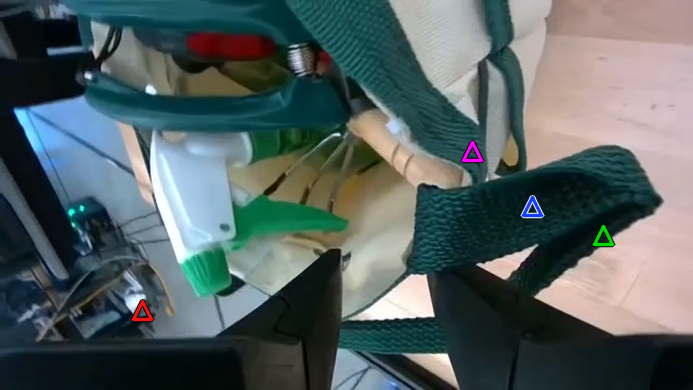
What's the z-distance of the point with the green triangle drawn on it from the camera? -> 3.3in.
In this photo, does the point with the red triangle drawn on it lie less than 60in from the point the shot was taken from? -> No.
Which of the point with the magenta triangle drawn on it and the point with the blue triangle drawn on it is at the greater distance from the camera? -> The point with the magenta triangle drawn on it.
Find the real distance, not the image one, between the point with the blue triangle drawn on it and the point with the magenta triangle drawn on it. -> 1.5in.
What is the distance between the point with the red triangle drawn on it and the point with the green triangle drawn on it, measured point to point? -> 182.4in.
